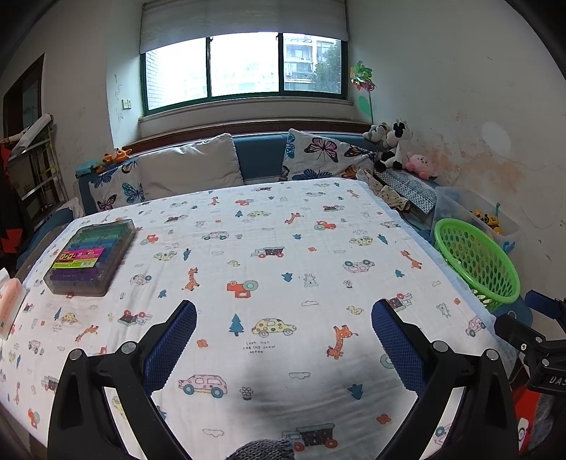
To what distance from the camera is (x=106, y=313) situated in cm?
25.0

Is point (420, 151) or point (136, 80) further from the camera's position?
point (136, 80)

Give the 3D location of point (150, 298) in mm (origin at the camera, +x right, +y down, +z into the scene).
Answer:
(-203, 89, 285)

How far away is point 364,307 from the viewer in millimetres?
272

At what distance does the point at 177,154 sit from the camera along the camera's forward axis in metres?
1.06

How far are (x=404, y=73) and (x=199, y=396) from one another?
1847 millimetres

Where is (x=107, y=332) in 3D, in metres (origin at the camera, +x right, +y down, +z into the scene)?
(-0.256, 0.134, 0.220)

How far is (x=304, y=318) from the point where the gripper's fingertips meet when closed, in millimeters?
149

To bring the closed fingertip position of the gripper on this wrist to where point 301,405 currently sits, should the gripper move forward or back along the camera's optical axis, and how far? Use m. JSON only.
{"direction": "forward", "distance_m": 0.040}

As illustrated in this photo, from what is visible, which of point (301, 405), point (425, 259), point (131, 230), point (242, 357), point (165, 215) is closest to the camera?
point (301, 405)

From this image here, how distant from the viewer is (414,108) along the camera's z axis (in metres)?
1.06

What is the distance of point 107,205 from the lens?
40.93 inches

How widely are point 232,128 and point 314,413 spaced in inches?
65.26

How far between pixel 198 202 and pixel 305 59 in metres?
2.05

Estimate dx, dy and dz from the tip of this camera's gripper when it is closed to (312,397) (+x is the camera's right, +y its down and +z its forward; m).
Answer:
(0.031, 0.123, 0.047)

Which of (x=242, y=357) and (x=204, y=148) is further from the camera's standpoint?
(x=204, y=148)

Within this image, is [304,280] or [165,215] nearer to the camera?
[304,280]

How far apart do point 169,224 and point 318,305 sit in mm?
384

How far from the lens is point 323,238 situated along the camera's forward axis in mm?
405

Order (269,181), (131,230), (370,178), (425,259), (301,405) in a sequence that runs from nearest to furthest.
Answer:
1. (301,405)
2. (425,259)
3. (131,230)
4. (370,178)
5. (269,181)

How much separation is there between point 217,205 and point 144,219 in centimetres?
20.6

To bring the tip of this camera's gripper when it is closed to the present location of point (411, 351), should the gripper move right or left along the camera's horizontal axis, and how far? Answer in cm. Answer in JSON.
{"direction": "right", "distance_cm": 5.0}

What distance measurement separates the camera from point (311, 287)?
1.005 ft

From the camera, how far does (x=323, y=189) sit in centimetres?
60.7

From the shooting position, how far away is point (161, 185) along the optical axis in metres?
1.07

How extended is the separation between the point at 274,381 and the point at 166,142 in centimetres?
171.2

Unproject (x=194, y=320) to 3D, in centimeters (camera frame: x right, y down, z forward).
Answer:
(-4.7, 4.2, 10.3)
